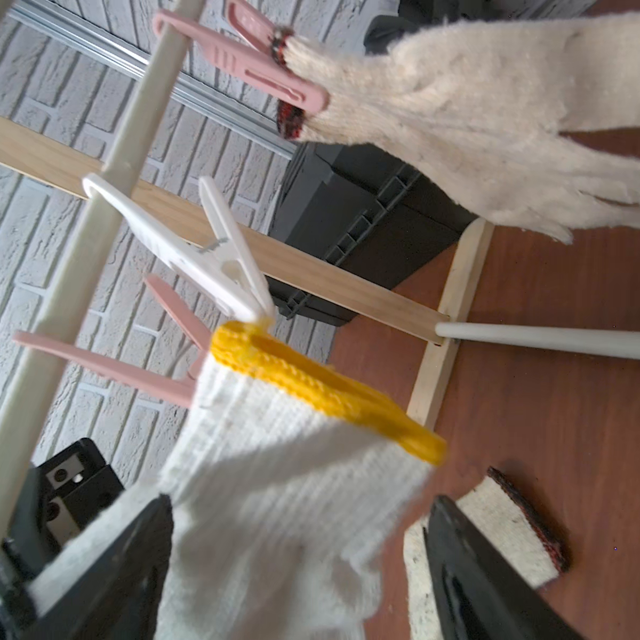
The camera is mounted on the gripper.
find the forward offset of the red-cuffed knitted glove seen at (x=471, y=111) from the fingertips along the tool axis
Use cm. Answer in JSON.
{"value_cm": 8.5}
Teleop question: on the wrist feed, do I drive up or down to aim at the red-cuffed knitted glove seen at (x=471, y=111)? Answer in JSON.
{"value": "up"}
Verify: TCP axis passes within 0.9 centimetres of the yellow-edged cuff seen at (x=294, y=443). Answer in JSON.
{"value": false}
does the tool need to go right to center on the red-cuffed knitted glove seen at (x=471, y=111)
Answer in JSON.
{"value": true}
